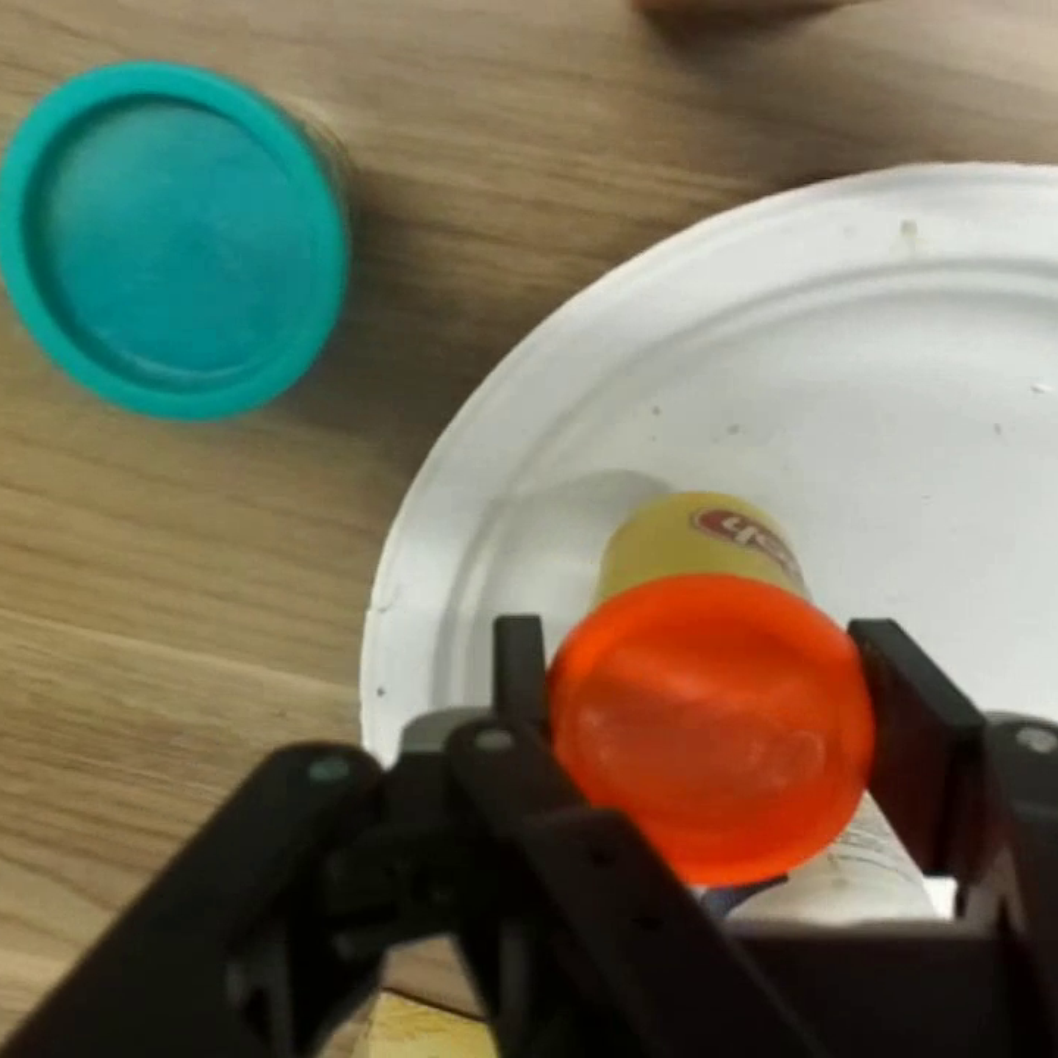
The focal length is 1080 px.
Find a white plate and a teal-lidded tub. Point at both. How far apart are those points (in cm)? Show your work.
White plate: at (1055, 487), depth: about 21.7 cm
Teal-lidded tub: at (174, 244), depth: about 15.9 cm
Difference across the image: about 16.3 cm
Depth difference = 21.7 - 15.9 = 5.8 cm
Distance = sqrt(difference across the image^2 + depth difference^2) = sqrt(16.3^2 + 5.8^2) = 17.3 cm
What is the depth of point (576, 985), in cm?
8.6
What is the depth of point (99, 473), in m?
0.230
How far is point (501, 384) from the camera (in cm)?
19.9
